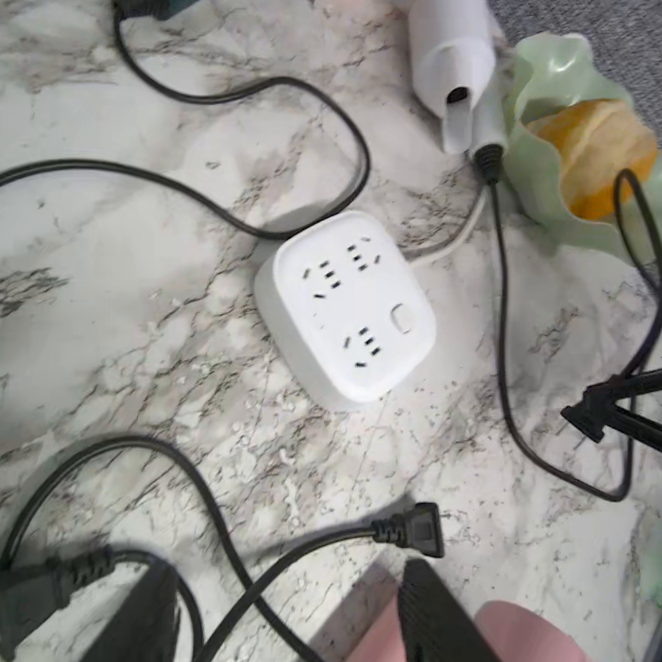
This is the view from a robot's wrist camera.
gap fingertips the white square power strip at column 342, row 303 ... 17 centimeters
sideways alignment to the two-prong plug at column 26, row 593 ... left: 9 centimeters
Wrist-cam up/down from the gripper axis toward the two-prong plug at column 26, row 593 ... down
left or right from the gripper to the black plug at column 410, row 528 ... right
TCP advance needed to reach the two-prong plug at column 26, row 593 ... 4 centimeters
